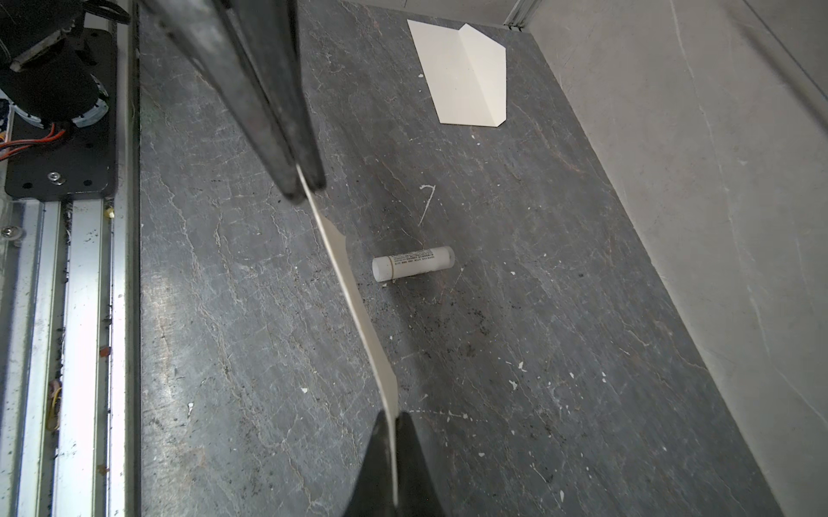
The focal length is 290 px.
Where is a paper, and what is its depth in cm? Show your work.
Location: (461, 56)
Opposite edges: (424, 73), (505, 73)
Size in pixels = 505 - 424 = 81 px
Physical size ~ 13.8 cm
Depth = focal length * physical size / size in pixels = 290 * 13.8 / 81 = 49.4 cm
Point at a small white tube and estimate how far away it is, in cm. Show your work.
Location: (435, 259)
Opposite edges: (372, 270), (454, 257)
Size in pixels = sqrt((454 - 372)**2 + (270 - 257)**2) = 83 px
Physical size ~ 10.0 cm
Depth = focal length * physical size / size in pixels = 290 * 10.0 / 83 = 34.9 cm
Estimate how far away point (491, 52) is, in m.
0.50
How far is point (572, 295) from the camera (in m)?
0.41
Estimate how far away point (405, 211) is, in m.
0.37
